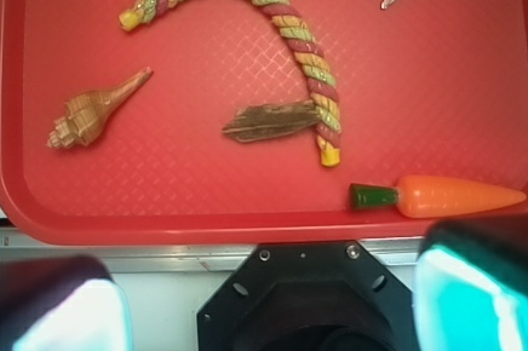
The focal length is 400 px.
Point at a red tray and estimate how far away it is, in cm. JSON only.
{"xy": [30, 194], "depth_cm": 27.6}
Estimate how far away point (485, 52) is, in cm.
29.4
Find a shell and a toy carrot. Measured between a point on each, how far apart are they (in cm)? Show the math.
Shell: pixel (93, 115), depth ≈ 25.9 cm
Toy carrot: pixel (441, 196), depth ≈ 26.8 cm
Offset in the image plane ≈ 23.8 cm
Depth offset = 26.8 − 25.9 = 0.9 cm
Straight-line distance = √(offset in the image plane² + depth offset²) = √(23.8² + 0.9²) = 23.8 cm
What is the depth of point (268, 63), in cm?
28.7
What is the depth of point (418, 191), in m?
0.268
